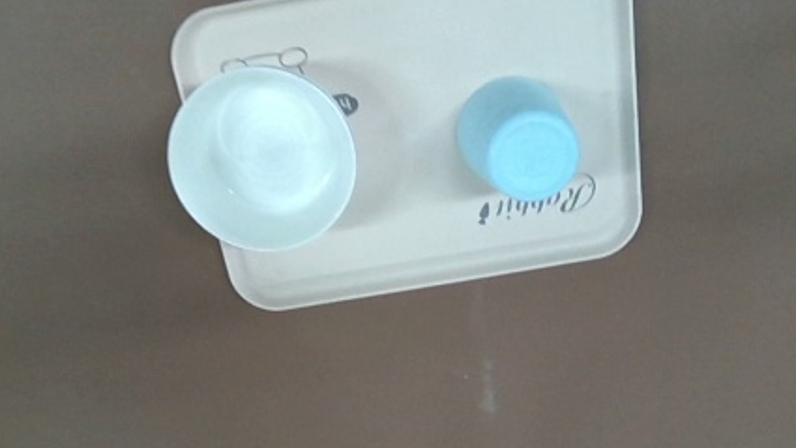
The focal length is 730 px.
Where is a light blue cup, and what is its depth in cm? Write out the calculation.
Position in the image: (517, 139)
Edges: (471, 166), (564, 114)
Apparent span = √((564 − 471)² + (166 − 114)²) = 107 px
Real span ≈ 6.7 cm
Depth = focal length × real span ÷ apparent span = 730 × 6.7 ÷ 107 = 45.7 cm
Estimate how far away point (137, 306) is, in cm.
56.1
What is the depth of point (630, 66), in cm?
49.3
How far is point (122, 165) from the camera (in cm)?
52.0
